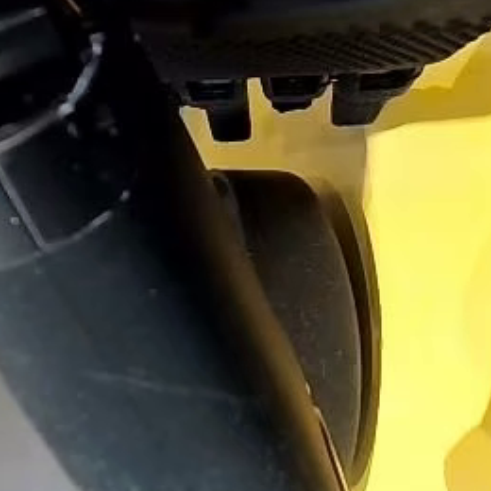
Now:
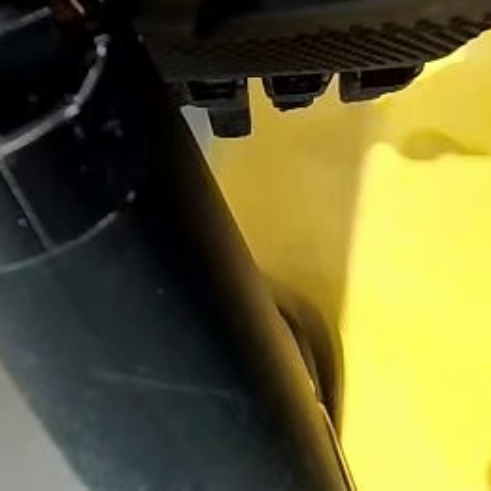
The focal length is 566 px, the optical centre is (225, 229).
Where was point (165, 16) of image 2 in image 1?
on the gripper
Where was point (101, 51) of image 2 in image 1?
on the gripper
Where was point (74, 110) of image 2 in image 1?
on the gripper
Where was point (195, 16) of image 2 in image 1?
on the gripper
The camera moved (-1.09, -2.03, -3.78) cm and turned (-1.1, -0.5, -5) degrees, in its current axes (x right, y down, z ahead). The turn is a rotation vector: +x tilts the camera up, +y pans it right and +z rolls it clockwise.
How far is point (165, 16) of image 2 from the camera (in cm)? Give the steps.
In image 1: it moves with the camera, so can't triangulate
Depth by eye ≈ 5.8 cm
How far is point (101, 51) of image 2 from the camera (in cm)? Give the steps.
In image 1: it moves with the camera, so can't triangulate
Depth by eye ≈ 4.9 cm
